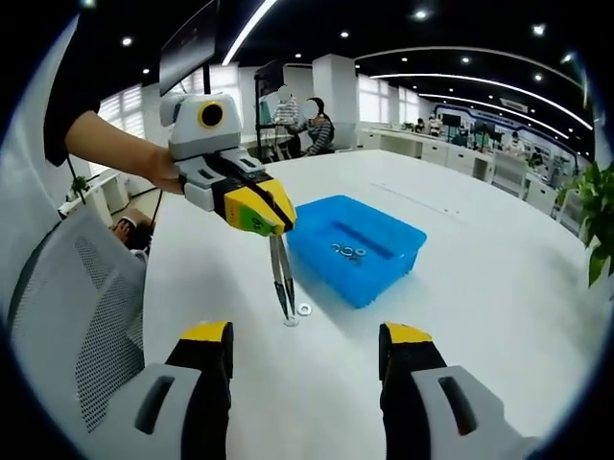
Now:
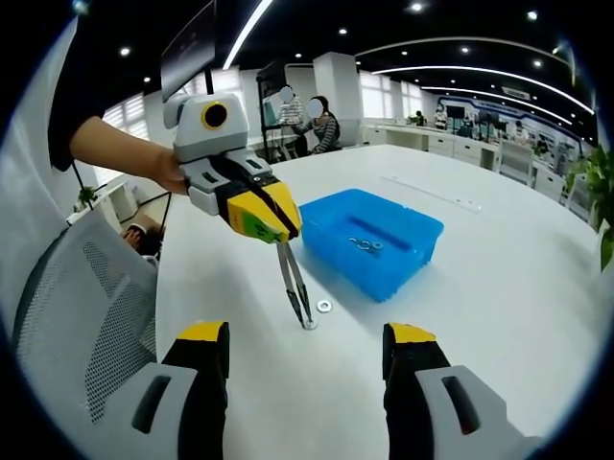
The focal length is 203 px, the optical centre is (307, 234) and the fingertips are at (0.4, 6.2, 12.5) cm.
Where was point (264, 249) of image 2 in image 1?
[252, 249]
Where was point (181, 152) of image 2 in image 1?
[176, 150]
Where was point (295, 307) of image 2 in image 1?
[281, 299]
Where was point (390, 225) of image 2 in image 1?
[374, 233]
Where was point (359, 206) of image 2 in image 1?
[344, 212]
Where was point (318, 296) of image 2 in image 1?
[299, 299]
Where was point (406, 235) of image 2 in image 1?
[389, 243]
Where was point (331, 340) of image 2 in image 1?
[312, 342]
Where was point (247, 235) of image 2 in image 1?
[242, 229]
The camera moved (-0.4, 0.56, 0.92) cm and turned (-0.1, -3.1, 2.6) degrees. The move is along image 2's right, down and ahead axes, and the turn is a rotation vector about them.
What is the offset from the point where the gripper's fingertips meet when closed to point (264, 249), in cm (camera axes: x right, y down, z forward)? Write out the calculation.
In image 1: (252, 249)
Lens distortion: small
With the camera's turn undone = (252, 249) rotated by (0.1, 3.1, -2.6) degrees = (264, 251)
Shift in y = 251 - 249 = 2 px, too small to triangulate
Depth by eye: about 29.4 cm
Right of the camera: about -6.4 cm
Down from the camera: about 2.3 cm
From the fingertips = (right, down, depth) - fingertips = (-6.4, 2.3, 29.4) - (0.4, 6.2, 12.5) = (-6.8, -3.9, 16.9) cm
If I closed now, would that point be between the fingertips? no
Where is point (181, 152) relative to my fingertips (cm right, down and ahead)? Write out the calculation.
In image 1: (176, 150)
Lens distortion: too large to triangulate
Depth by eye: about 15.2 cm
Right of the camera: about -11.8 cm
Down from the camera: about -7.6 cm
From the fingertips = (right, down, depth) - fingertips = (-11.8, -7.6, 15.2) - (0.4, 6.2, 12.5) = (-12.2, -13.8, 2.7) cm
If I closed now, would that point be between the fingertips? no
